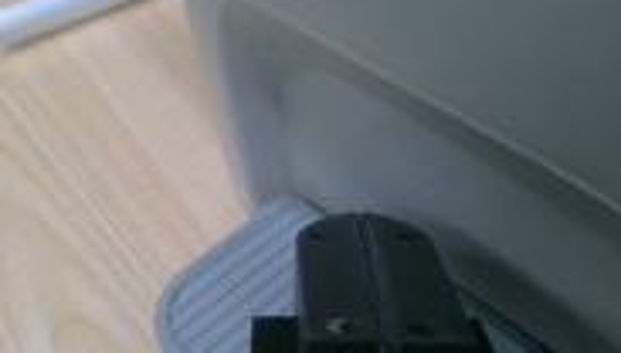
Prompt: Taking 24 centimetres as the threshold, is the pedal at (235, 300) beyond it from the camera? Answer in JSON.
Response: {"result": false}

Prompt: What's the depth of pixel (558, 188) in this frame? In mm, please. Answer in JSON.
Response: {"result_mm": 77}

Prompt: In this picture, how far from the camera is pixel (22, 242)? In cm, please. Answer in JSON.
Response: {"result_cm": 16.7}

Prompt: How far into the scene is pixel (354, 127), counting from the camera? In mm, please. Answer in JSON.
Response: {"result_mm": 109}

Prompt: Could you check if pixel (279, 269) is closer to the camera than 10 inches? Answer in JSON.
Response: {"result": true}

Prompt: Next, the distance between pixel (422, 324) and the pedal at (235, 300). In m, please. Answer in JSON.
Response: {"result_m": 0.032}

